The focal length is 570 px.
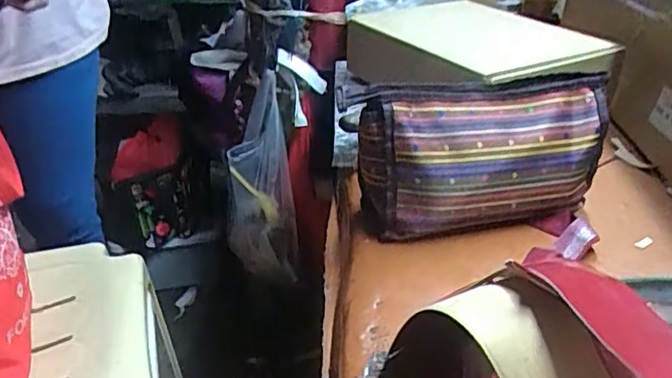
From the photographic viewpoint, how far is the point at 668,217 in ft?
1.670

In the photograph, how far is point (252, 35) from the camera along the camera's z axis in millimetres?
991

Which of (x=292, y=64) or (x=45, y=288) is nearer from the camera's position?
(x=45, y=288)

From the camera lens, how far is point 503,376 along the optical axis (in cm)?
28.6

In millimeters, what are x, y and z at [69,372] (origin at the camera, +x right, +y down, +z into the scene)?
(-309, 213, 669)

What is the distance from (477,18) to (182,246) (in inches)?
34.21

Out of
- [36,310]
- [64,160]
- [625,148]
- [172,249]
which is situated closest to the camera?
[625,148]

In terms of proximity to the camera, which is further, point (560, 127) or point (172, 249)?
point (172, 249)

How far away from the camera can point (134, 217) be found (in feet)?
4.138

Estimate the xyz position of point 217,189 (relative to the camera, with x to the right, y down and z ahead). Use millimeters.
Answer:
(-263, 2, 1277)

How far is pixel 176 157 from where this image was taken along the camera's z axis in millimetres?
1232

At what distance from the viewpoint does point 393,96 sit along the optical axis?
1.471ft

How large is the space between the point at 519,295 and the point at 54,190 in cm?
83.4

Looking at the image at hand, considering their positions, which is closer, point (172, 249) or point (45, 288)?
point (45, 288)

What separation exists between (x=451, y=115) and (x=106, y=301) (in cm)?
54.0

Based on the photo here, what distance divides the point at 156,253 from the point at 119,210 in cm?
15.5

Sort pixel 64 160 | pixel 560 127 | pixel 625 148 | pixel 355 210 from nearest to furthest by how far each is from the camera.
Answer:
pixel 560 127 → pixel 355 210 → pixel 625 148 → pixel 64 160

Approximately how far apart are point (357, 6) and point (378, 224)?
0.437 meters

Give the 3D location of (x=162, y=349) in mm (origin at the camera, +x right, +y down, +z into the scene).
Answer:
(-291, 270, 967)

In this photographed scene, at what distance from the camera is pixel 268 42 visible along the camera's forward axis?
3.178 ft

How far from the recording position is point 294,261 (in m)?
1.079

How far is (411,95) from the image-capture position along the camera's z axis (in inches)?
17.79

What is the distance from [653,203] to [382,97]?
0.912 ft
